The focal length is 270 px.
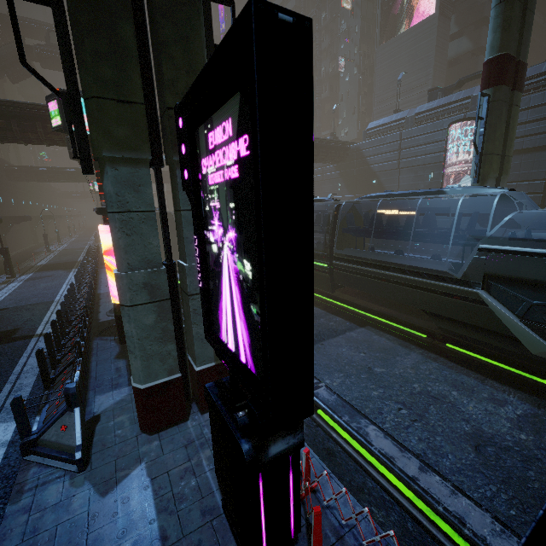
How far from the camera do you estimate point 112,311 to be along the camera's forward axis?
13.2 metres

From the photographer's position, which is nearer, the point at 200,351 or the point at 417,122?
the point at 200,351

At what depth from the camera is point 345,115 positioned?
163 feet

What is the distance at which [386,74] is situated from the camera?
40.2 m

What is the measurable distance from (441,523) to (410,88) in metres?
47.0

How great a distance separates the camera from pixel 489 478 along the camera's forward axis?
5891 mm

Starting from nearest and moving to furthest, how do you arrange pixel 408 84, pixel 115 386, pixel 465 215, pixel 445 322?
1. pixel 115 386
2. pixel 445 322
3. pixel 465 215
4. pixel 408 84

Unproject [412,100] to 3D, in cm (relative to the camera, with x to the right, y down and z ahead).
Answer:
(1919, -2377, 3756)

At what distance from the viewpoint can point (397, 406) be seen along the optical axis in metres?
8.06

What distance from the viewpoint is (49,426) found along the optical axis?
5633 mm

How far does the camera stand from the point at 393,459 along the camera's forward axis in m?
5.60

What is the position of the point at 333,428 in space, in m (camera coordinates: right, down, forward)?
(1.56, 4.04, 7.09)

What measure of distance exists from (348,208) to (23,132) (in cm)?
2312

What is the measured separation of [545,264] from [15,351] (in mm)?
17156

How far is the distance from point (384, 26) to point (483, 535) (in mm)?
59373

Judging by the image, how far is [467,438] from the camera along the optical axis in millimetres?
6879

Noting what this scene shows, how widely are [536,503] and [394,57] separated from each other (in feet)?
164

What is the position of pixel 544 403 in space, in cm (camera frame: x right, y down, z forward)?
(791, 381, 795)

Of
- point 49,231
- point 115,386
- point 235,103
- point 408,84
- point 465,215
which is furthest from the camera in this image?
point 49,231

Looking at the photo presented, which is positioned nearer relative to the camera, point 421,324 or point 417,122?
point 421,324

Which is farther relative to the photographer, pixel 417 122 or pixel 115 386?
pixel 417 122

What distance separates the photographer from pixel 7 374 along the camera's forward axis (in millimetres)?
8531

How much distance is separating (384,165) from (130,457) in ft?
109
